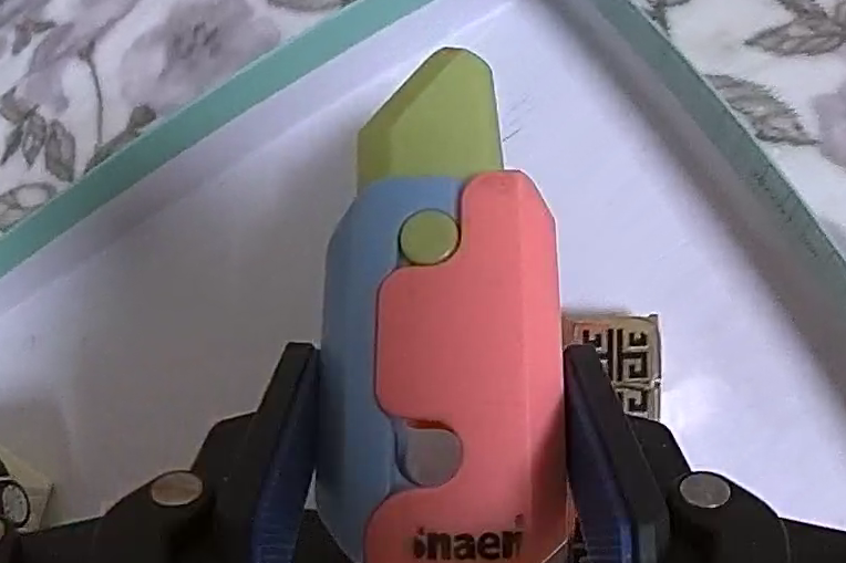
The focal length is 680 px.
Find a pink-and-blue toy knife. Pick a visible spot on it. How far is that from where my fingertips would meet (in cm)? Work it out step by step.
Where the fingertips would meet: pixel (437, 369), depth ≈ 12.9 cm
Pink-and-blue toy knife: pixel (447, 375), depth ≈ 10.3 cm
Forward = object depth - fingertip depth = 10.3 - 12.9 = -2.6 cm
Right of the fingertips ≈ 0.1 cm
Down from the fingertips ≈ -0.6 cm
Straight-line distance = sqrt(forward^2 + right^2 + down^2) = sqrt((-2.6)^2 + 0.1^2 + (-0.6)^2) = 2.7 cm
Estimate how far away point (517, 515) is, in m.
0.09
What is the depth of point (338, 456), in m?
0.10
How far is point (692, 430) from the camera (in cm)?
14.4
